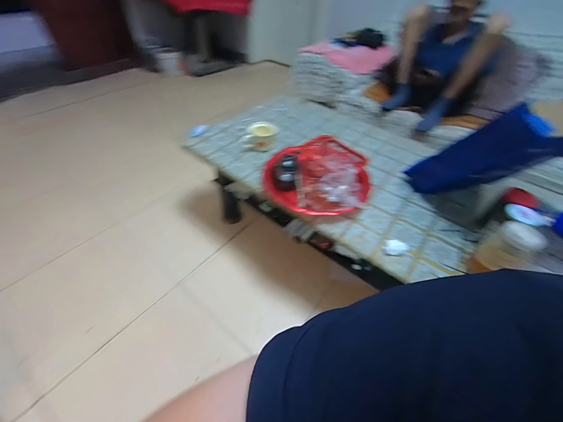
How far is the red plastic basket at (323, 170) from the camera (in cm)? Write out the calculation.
Opposite edges: (262, 175), (369, 175)
True size ~ 35.0 cm
Apparent size = 369 - 262 = 107 px
Focal length ~ 250 px
Distance = focal length * true size / apparent size = 250 * 35.0 / 107 = 81.8 cm
